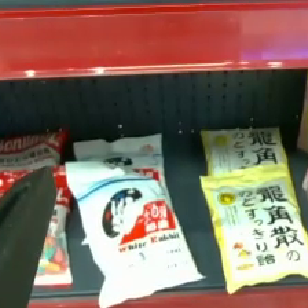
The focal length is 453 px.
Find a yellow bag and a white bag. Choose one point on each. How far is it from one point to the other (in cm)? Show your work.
Yellow bag: at (262, 212), depth ≈ 62.3 cm
White bag: at (131, 219), depth ≈ 58.0 cm
Gap in the image plane ≈ 17.4 cm
Depth gap = 62.3 - 58.0 = 4.3 cm
Distance = √(gap in the image plane² + depth gap²) = √(17.4² + 4.3²) = 17.9 cm
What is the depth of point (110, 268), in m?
0.559
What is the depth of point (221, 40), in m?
0.261
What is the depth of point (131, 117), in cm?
70.4
